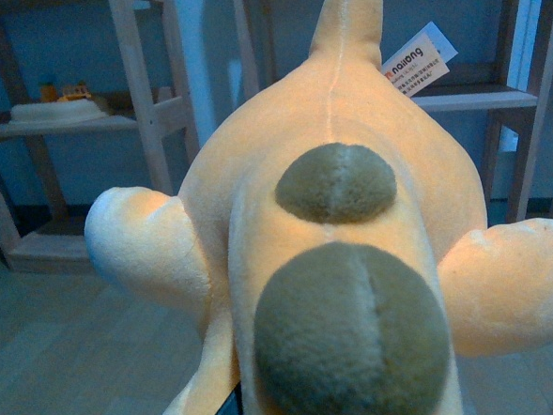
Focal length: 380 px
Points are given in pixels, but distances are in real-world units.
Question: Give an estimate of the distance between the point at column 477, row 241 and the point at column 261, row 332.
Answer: About 8.7 cm, straight-line.

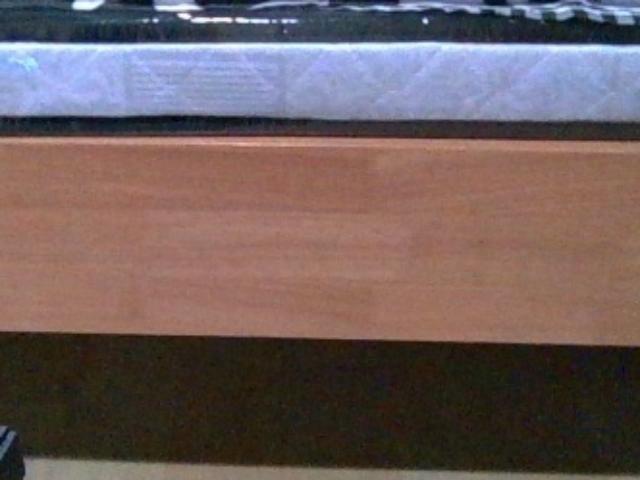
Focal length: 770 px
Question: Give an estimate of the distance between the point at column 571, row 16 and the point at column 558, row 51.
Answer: About 3.3 cm, straight-line.

